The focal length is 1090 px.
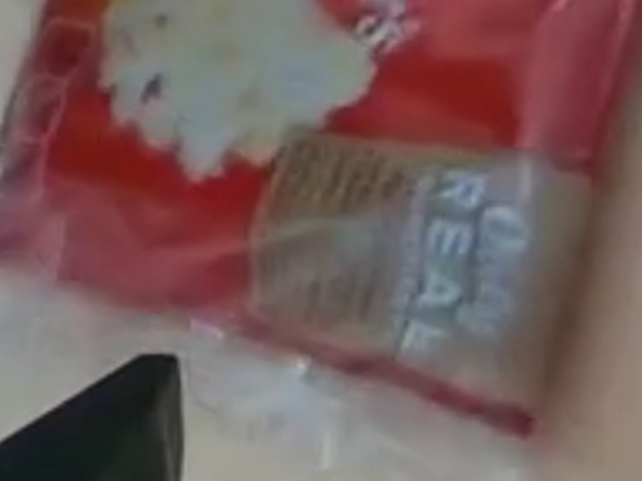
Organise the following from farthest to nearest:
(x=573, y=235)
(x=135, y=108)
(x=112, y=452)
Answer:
1. (x=135, y=108)
2. (x=573, y=235)
3. (x=112, y=452)

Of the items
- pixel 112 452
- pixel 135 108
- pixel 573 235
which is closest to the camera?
pixel 112 452

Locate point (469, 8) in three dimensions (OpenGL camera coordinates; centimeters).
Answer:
(2.0, 3.0, -14.2)

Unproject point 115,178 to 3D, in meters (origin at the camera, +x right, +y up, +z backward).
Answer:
(-0.030, 0.009, -0.159)

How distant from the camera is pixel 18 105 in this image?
0.171 meters

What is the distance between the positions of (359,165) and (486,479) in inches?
1.70

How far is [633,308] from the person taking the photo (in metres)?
0.129

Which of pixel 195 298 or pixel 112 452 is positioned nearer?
pixel 112 452

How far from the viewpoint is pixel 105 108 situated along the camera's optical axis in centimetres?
16.3

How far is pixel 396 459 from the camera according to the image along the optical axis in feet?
0.457

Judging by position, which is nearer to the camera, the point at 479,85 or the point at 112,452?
the point at 112,452

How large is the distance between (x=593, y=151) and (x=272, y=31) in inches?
1.93

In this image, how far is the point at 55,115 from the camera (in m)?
0.167

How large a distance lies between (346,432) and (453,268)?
27mm

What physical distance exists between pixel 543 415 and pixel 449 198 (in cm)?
2.9

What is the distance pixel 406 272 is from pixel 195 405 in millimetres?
40

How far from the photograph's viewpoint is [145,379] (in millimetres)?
99

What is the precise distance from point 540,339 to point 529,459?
0.047ft

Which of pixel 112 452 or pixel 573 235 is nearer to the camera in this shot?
pixel 112 452

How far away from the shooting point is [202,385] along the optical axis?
0.158m

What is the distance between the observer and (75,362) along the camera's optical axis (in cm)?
17.2

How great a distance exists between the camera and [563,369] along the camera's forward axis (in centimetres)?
13.2

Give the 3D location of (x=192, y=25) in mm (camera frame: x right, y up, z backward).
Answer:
(-19, 32, -161)
